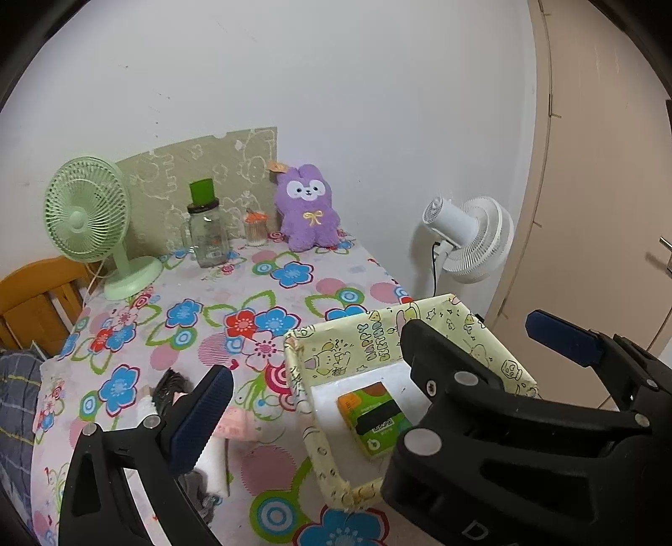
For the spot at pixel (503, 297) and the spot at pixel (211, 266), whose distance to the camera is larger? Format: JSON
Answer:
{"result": "spot at pixel (503, 297)"}
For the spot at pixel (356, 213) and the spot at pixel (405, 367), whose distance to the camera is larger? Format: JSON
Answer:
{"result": "spot at pixel (356, 213)"}
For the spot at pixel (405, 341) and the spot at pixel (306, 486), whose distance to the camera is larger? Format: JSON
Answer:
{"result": "spot at pixel (306, 486)"}
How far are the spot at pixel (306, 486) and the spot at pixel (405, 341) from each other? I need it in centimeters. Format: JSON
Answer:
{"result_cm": 19.6}
